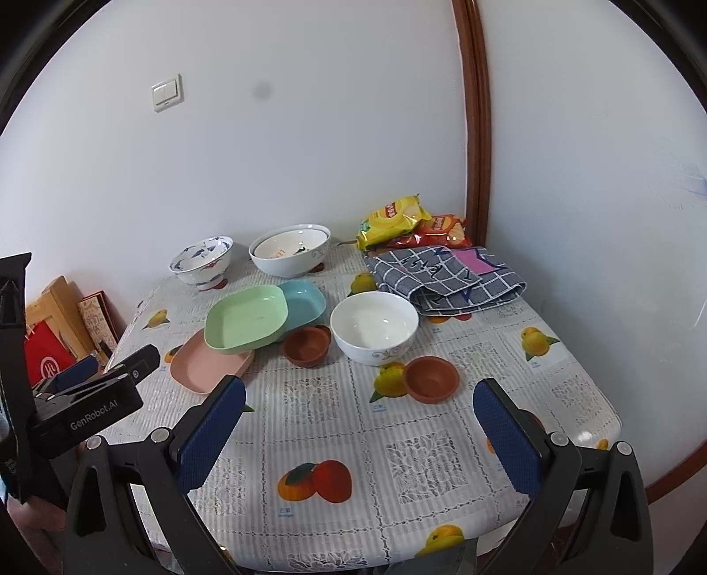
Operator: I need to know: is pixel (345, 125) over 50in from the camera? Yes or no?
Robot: No
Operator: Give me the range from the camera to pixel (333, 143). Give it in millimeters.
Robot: Approximately 604mm.
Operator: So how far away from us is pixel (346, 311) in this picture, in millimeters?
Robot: Roughly 410mm from the viewpoint.
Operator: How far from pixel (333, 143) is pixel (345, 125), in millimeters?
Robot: Estimated: 57mm.
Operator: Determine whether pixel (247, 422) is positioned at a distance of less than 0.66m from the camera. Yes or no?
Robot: Yes
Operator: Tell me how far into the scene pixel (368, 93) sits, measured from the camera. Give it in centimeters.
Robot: Approximately 53.8cm.
